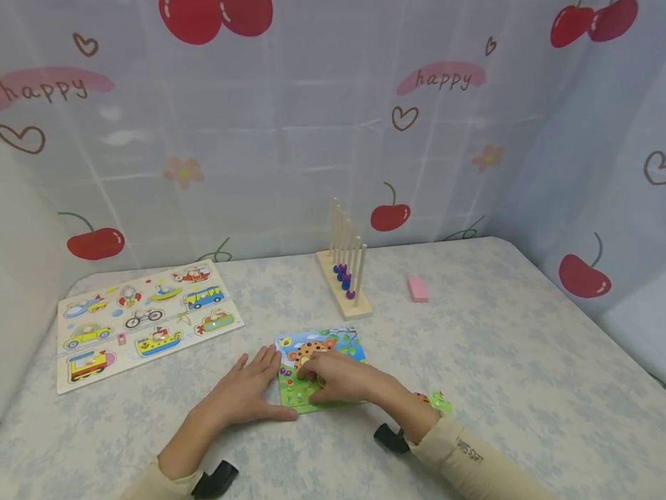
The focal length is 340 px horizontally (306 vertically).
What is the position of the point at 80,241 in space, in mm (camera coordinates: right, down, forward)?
(-489, -19, 636)

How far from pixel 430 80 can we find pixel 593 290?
20.88 inches

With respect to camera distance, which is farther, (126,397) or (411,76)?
(411,76)

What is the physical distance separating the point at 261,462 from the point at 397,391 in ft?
0.69

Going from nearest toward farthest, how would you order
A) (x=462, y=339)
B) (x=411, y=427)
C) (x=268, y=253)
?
(x=411, y=427) < (x=462, y=339) < (x=268, y=253)

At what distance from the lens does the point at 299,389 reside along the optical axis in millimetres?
526

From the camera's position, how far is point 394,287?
0.72 m

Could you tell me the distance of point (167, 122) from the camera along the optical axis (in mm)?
544

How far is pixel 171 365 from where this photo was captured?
0.55 metres

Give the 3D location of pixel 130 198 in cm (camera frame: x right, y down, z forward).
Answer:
(-38.2, -10.8, 62.2)

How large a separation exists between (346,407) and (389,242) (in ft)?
1.48

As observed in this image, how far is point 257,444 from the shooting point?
18.27 inches

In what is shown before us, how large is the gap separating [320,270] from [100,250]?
45.2cm

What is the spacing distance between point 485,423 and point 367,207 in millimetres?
476

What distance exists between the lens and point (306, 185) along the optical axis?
0.69 meters

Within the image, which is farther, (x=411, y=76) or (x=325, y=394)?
(x=411, y=76)

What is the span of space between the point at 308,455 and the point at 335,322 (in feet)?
0.78

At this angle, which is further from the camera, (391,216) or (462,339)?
(391,216)

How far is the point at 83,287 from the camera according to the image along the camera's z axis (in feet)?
2.21

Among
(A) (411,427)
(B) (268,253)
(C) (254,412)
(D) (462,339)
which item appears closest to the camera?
(A) (411,427)

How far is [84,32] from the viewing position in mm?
436

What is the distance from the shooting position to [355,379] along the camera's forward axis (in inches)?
17.56

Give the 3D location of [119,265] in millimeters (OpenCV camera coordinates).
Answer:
(-460, 37, 711)
